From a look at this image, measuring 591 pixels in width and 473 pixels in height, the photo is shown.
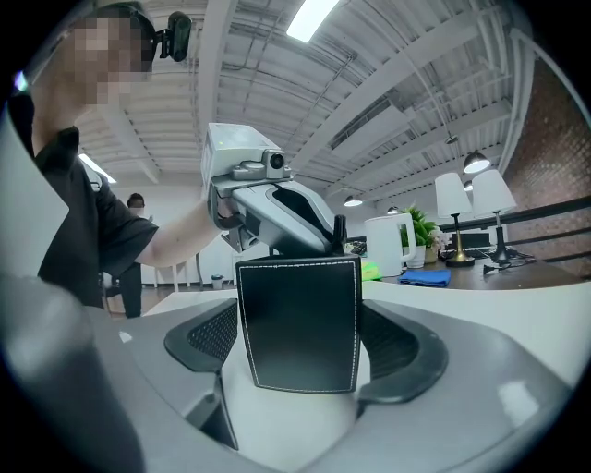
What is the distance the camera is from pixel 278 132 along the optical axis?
2362 mm

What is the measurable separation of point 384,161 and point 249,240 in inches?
162.02

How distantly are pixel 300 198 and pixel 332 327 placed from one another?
118mm

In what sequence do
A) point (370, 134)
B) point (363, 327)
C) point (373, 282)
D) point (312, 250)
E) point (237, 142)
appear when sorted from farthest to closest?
point (370, 134) > point (373, 282) > point (237, 142) > point (312, 250) > point (363, 327)

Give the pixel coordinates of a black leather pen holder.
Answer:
[300,323]

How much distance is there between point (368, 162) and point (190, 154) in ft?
15.045

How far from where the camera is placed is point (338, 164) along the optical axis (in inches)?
139.15

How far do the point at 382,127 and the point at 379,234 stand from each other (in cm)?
249.7

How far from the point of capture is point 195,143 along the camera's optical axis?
7.454ft

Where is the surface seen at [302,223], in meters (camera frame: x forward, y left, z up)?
(0.111, -0.005, 0.008)

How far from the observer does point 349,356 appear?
7.0 cm

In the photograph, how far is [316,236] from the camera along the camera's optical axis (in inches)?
4.19

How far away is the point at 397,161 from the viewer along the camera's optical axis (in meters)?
2.735

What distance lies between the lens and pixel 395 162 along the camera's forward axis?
278.9cm

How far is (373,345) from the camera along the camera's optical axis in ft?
0.199

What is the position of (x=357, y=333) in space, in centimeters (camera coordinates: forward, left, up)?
(7.2, -3.8, -6.2)

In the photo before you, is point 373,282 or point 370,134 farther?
point 370,134

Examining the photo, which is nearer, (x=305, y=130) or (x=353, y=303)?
(x=353, y=303)
